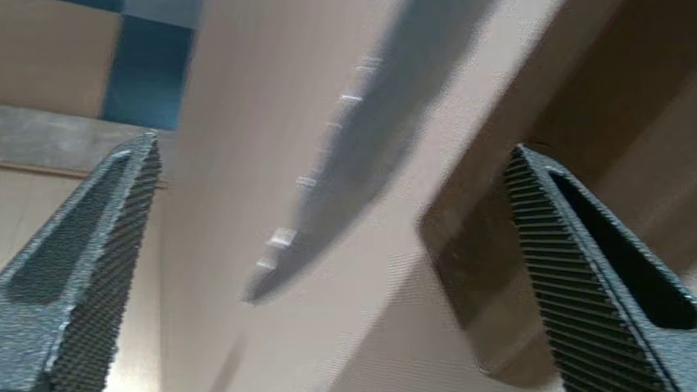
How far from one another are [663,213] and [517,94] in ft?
0.200

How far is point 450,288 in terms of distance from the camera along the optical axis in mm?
198

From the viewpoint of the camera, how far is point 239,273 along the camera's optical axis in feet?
1.751

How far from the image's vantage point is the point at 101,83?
1.522 meters

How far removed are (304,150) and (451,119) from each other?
181 millimetres

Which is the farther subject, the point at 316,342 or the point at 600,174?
the point at 316,342

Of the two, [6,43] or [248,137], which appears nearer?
[248,137]

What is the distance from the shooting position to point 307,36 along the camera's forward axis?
1.375 feet

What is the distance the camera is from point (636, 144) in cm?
13.8

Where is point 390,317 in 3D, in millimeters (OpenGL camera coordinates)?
(20, -59, -266)

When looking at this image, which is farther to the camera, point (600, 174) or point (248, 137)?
point (248, 137)

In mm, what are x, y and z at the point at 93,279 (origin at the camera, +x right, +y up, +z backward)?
(-41, -13, -81)

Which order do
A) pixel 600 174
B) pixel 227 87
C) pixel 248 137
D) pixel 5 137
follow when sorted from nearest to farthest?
1. pixel 600 174
2. pixel 248 137
3. pixel 227 87
4. pixel 5 137

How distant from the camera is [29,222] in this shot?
109.6 cm

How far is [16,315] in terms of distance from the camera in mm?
71

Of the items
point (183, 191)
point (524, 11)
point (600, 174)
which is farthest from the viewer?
point (183, 191)

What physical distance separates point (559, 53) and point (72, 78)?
5.362 ft

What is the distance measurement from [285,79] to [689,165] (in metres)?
0.369

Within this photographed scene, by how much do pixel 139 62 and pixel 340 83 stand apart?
4.995 ft

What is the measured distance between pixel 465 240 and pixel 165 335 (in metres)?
0.910

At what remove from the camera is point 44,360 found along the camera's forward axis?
0.217ft

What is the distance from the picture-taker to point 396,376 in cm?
25.7

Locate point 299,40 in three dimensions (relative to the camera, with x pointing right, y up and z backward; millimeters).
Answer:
(-41, 130, -435)
